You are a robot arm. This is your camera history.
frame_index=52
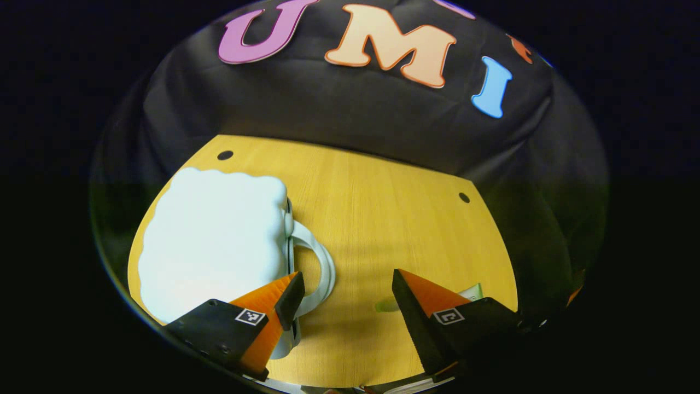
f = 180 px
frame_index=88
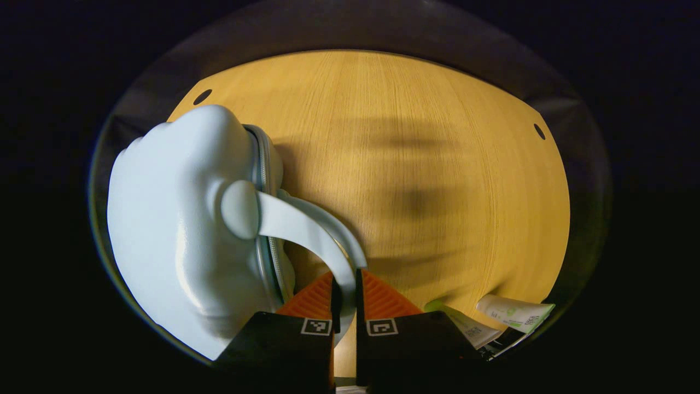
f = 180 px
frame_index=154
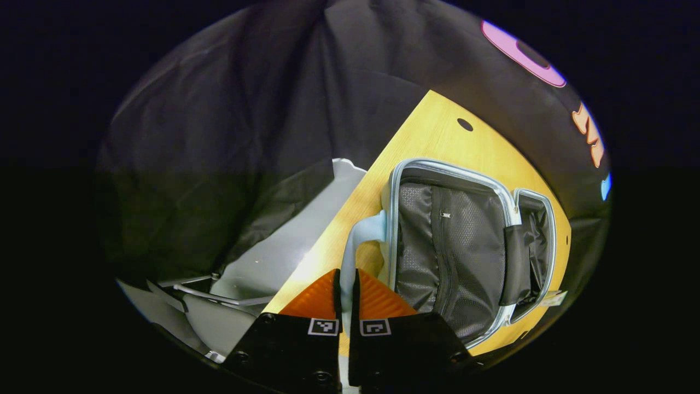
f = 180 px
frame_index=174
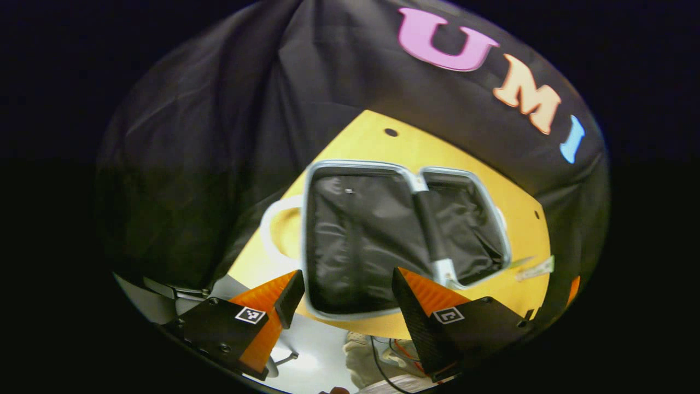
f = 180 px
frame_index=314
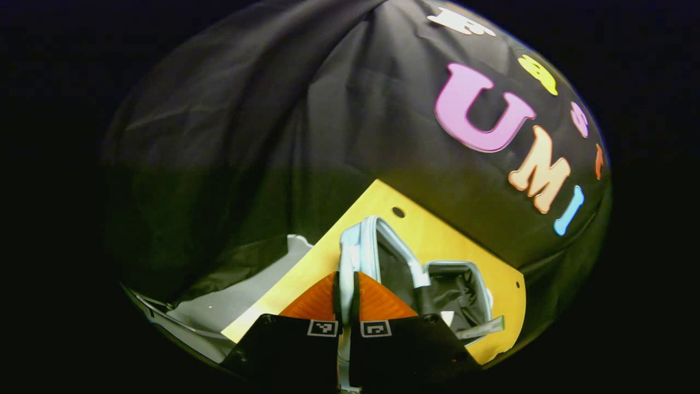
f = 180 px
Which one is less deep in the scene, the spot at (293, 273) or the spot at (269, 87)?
The spot at (293, 273).
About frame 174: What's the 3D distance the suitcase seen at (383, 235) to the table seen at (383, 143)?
0.364 m.
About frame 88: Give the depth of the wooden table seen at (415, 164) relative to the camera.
0.182 m.
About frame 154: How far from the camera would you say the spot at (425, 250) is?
0.188 m.
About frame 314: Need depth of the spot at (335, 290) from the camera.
0.106 m.
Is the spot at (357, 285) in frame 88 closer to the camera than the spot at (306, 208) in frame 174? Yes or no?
Yes.
